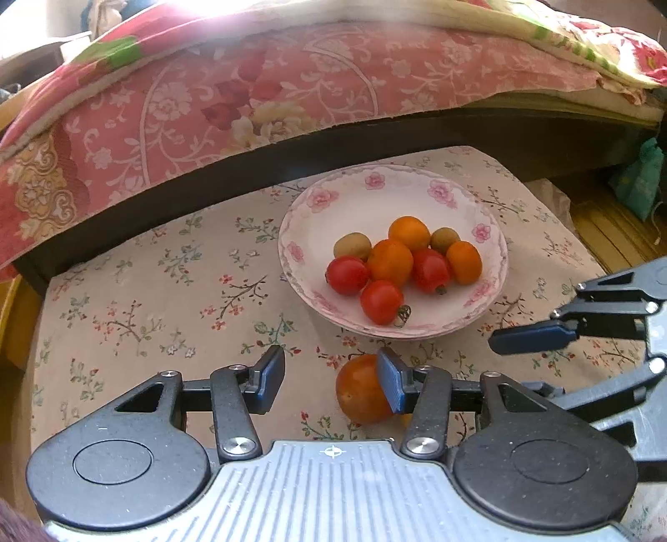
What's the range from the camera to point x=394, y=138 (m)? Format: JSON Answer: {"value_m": 0.33}
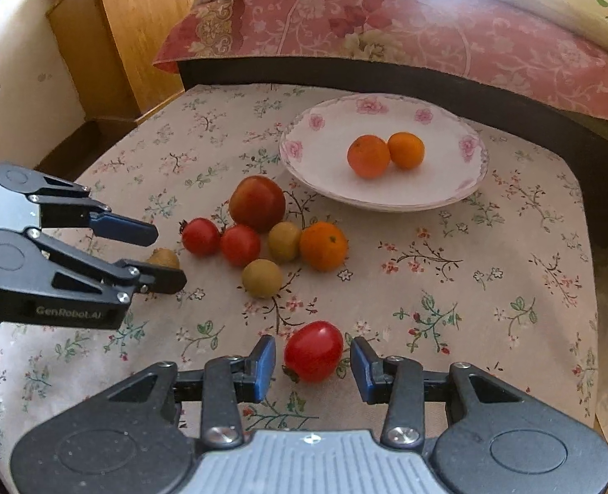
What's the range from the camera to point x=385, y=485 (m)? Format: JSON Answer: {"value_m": 0.04}
